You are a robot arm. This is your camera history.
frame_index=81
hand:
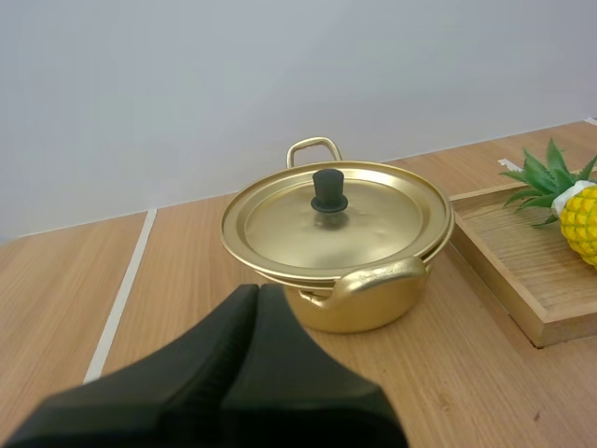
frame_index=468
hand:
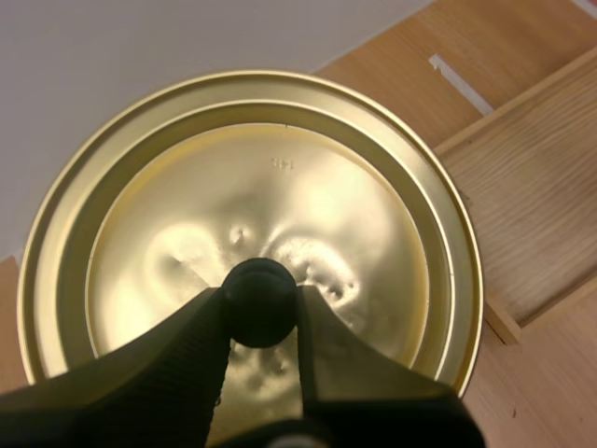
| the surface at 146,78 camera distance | 383 millimetres |
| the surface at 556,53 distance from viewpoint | 357 millimetres |
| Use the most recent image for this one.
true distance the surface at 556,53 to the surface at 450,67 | 105 millimetres |
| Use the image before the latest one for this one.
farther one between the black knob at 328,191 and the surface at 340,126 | the surface at 340,126 |
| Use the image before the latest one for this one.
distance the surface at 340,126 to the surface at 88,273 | 334 millimetres |
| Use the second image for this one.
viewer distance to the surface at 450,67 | 363 millimetres |
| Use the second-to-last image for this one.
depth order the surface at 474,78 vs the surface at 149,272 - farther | the surface at 474,78 |
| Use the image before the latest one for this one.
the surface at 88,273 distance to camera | 383 millimetres |
